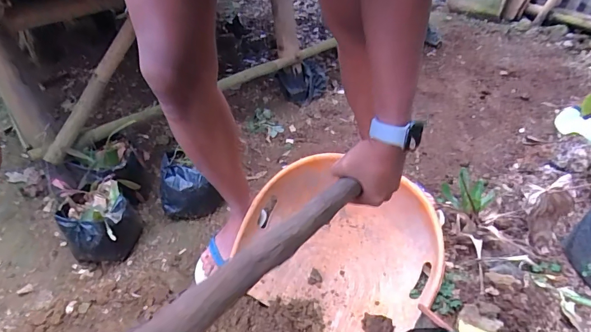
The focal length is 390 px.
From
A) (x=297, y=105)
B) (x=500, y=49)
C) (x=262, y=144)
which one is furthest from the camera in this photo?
(x=500, y=49)

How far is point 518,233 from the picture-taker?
91.1 cm

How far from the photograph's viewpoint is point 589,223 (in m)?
0.77

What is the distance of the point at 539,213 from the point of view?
2.689ft

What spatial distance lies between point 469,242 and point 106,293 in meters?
0.79

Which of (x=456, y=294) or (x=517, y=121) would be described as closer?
(x=456, y=294)

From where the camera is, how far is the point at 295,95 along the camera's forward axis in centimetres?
139.0

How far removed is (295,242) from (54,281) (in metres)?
0.73

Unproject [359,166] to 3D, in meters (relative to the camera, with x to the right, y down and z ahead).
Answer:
(0.086, 0.001, 0.524)

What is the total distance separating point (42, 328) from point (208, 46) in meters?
0.66

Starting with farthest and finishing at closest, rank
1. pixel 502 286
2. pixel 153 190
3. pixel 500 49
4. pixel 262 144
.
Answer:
pixel 500 49, pixel 262 144, pixel 153 190, pixel 502 286

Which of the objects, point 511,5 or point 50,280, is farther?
point 511,5

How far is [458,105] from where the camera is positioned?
1.42 m

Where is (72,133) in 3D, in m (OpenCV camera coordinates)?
(-0.553, -0.080, 0.963)

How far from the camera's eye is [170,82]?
0.56 meters

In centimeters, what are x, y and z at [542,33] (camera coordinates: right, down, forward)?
(108.9, -58.4, 171.6)

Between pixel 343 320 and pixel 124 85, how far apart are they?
1.17 m

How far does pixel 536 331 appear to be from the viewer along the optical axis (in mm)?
710

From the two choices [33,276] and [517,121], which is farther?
[517,121]

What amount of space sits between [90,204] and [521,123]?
1.34 m

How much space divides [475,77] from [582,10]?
2.090 feet

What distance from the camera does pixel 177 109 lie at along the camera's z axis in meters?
0.60

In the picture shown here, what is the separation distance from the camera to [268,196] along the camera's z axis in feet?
2.96
